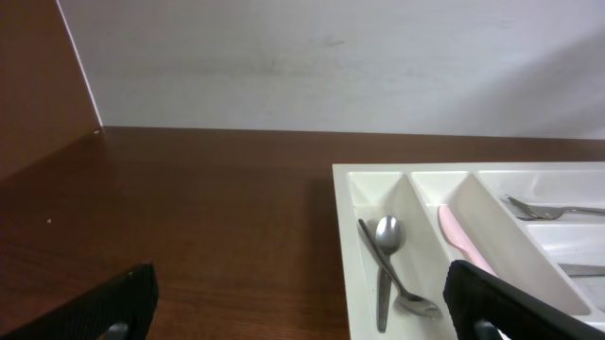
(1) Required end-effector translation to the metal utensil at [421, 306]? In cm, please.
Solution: 10.6cm to the right, 15.8cm down, 12.2cm forward
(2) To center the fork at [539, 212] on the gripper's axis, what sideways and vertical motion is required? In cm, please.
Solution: 29.4cm to the right, 14.2cm down
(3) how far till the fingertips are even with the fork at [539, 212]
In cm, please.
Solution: 24.8cm
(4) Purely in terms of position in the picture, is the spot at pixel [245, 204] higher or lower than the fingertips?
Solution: higher
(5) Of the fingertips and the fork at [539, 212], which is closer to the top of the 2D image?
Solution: the fork at [539, 212]
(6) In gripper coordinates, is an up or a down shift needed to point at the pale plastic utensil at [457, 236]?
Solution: down
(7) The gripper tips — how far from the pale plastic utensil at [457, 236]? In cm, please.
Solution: 30.9cm
